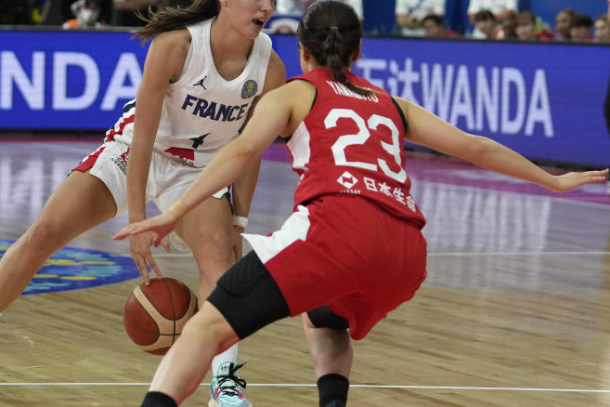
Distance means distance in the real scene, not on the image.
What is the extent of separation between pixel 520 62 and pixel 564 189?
12.0m

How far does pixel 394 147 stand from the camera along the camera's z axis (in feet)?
16.1

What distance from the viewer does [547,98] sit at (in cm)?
1666

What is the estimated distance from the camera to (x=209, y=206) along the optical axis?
19.1ft

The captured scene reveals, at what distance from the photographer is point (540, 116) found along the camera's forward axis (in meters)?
16.7

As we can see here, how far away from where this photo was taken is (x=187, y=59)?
578 cm

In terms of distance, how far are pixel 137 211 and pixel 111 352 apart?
148 cm

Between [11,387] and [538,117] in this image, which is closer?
[11,387]

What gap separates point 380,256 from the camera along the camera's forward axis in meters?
4.69

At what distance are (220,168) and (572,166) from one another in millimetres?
12415

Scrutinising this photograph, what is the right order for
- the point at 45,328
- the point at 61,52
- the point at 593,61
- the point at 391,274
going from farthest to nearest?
the point at 61,52 > the point at 593,61 > the point at 45,328 > the point at 391,274

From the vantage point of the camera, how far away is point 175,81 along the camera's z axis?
582cm

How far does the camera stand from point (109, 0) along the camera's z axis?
79.7 ft

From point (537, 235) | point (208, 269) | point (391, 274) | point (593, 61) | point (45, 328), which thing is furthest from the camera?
point (593, 61)

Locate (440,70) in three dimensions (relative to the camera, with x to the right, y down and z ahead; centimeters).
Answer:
(155, -153, 1789)

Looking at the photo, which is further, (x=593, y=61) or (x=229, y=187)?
(x=593, y=61)

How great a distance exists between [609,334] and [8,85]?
41.8 ft

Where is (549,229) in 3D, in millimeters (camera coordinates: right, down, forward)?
(1887, 205, 12076)

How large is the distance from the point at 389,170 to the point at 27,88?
14931 millimetres

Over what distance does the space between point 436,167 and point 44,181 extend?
471 cm

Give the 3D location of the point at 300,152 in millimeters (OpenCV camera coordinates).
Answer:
(-15, -159, 4884)

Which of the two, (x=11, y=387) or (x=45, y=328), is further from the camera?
(x=45, y=328)

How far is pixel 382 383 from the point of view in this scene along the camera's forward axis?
21.0 feet
